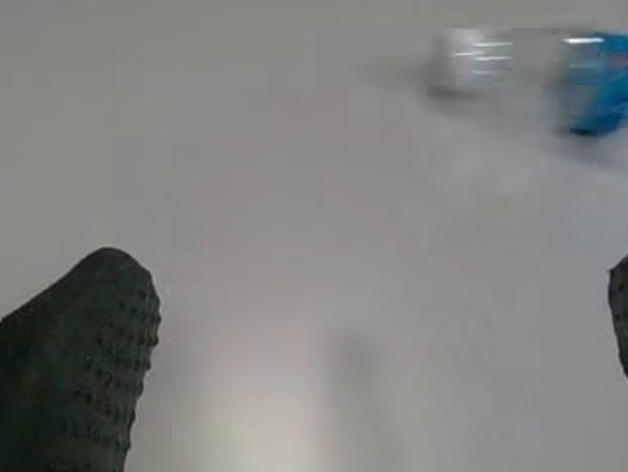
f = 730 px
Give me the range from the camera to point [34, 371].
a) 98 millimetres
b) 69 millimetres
b) 69 millimetres
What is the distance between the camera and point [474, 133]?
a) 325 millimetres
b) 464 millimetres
a) 325 millimetres
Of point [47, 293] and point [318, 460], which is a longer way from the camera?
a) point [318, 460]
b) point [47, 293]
a) point [318, 460]
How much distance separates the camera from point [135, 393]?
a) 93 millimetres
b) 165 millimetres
a) 93 millimetres
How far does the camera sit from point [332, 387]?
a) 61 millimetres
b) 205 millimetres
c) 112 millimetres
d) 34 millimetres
b) 205 millimetres
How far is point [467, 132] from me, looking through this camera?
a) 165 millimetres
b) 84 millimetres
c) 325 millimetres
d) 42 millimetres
c) 325 millimetres
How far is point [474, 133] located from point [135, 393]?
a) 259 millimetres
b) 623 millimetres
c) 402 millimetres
a) 259 millimetres
